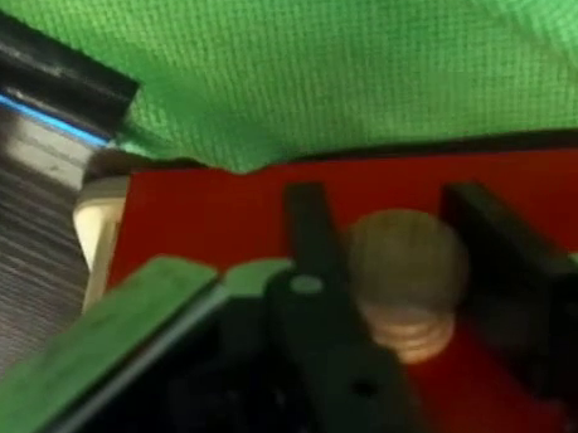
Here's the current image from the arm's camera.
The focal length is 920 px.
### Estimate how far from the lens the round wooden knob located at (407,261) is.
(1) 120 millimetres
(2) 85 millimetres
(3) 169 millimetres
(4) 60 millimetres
3

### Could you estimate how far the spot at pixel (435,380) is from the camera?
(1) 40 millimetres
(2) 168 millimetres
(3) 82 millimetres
2

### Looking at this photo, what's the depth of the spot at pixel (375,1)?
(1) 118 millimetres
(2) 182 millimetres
2

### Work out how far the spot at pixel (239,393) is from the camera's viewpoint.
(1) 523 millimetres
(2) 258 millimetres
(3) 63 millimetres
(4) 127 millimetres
4

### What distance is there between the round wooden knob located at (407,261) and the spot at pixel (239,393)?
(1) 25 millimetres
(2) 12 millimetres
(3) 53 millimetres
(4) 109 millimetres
3

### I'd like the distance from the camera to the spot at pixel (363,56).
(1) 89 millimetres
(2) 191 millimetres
2

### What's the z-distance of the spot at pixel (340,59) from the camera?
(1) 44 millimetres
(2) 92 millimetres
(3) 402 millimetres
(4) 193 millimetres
4

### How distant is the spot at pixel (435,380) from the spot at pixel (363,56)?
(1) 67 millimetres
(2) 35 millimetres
1

